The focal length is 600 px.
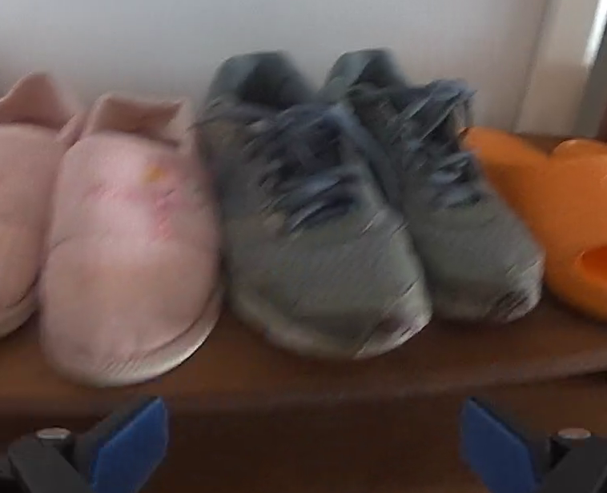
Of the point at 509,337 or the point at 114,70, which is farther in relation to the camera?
the point at 114,70

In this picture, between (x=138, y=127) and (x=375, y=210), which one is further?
(x=138, y=127)

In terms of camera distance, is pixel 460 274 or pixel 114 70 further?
pixel 114 70

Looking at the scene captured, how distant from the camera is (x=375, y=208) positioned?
1.018 feet

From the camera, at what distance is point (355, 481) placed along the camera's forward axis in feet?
1.500

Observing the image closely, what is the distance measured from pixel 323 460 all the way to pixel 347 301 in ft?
0.793

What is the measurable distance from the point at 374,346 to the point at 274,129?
12.9 cm

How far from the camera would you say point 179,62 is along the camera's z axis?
498 millimetres

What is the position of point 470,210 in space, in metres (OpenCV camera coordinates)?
(0.095, -0.021, 0.334)

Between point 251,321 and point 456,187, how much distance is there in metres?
0.141

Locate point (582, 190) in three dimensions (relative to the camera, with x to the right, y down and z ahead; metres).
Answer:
(0.184, -0.039, 0.366)

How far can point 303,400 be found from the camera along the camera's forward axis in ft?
0.958

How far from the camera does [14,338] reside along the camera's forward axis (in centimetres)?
29.0

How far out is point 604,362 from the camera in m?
0.332

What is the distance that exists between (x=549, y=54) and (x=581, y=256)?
280mm

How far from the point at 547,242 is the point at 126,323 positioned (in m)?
0.256

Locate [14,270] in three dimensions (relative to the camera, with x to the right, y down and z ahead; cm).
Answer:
(-15.3, 1.2, 29.1)

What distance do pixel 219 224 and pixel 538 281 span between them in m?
0.180

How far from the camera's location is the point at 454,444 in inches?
19.25

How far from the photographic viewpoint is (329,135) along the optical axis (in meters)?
0.322

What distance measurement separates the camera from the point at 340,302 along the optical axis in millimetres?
279
